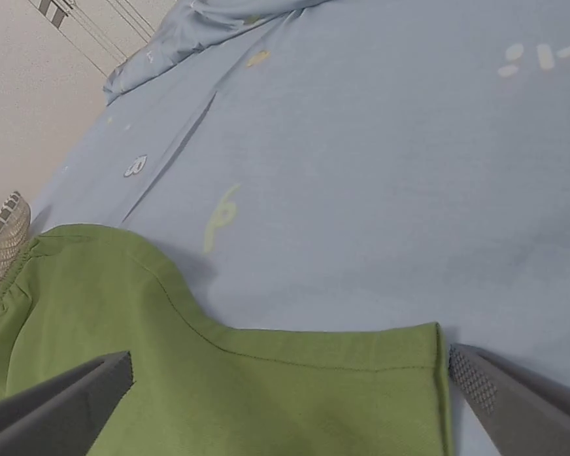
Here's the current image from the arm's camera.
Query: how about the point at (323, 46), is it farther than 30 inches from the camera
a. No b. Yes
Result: a.
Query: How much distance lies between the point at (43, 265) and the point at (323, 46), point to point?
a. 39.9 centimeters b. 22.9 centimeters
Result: a.
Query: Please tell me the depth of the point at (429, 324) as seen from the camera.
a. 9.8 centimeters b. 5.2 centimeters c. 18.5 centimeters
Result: a.
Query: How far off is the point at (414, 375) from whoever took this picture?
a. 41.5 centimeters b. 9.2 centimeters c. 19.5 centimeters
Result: b.
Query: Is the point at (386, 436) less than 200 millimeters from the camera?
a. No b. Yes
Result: b.
